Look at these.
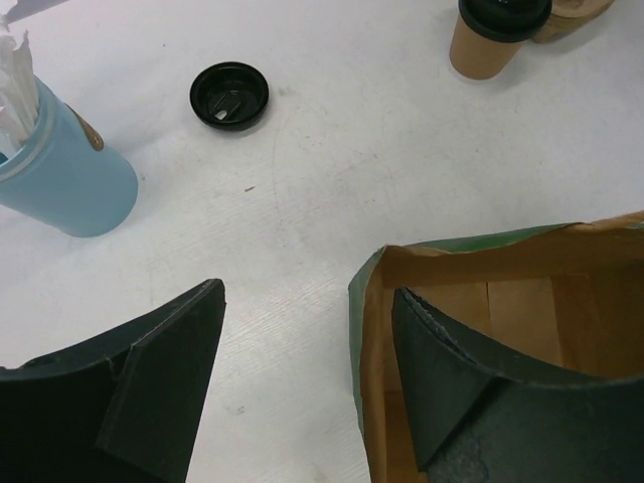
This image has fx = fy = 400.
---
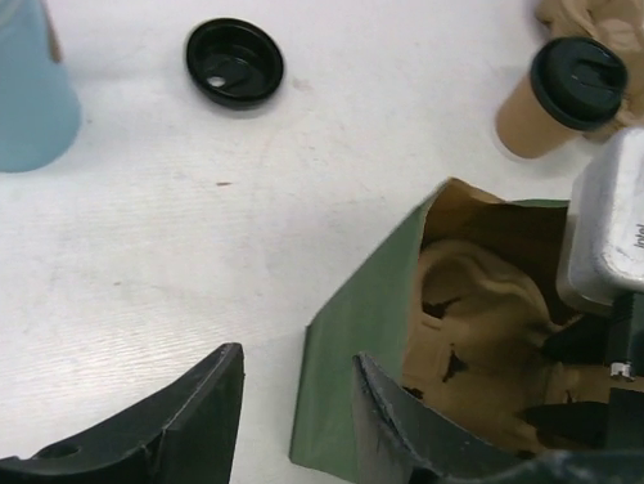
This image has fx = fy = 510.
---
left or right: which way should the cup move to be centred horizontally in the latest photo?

left

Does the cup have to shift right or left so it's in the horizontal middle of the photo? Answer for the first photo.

right

